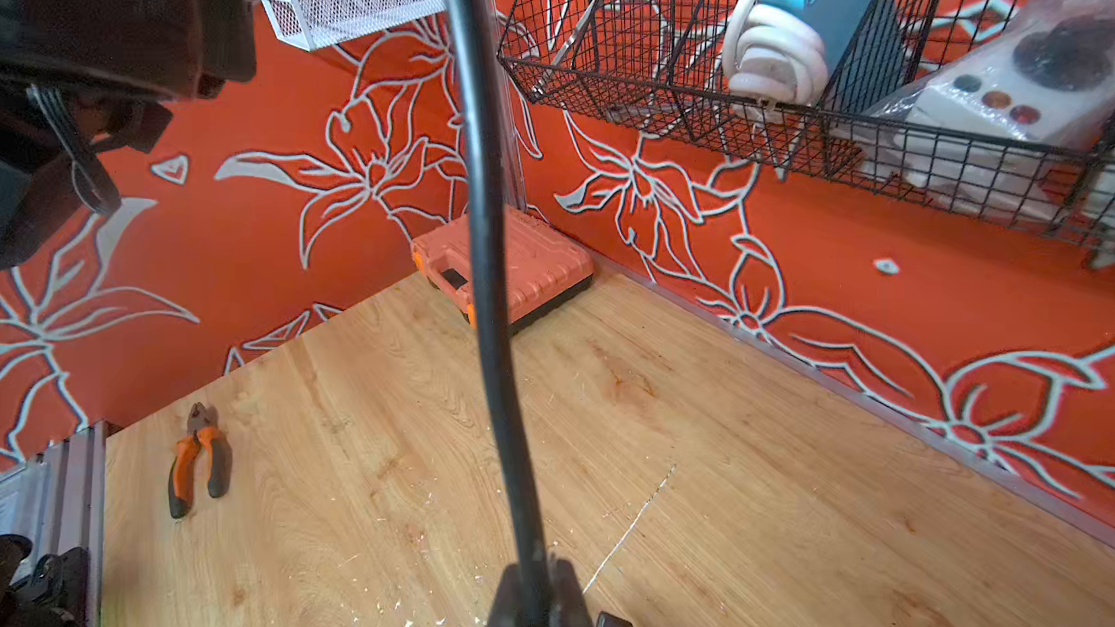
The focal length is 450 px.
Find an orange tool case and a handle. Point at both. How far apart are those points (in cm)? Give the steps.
Orange tool case: at (551, 265), depth ≈ 65.1 cm
Handle: at (183, 467), depth ≈ 53.9 cm
Offset across the image ≈ 50.2 cm
Depth offset = 65.1 − 53.9 = 11.2 cm
Total distance = √(offset across the image² + depth offset²) = √(50.2² + 11.2²) = 51.4 cm
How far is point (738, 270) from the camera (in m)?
0.57
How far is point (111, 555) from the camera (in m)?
0.49
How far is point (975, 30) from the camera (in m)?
0.31
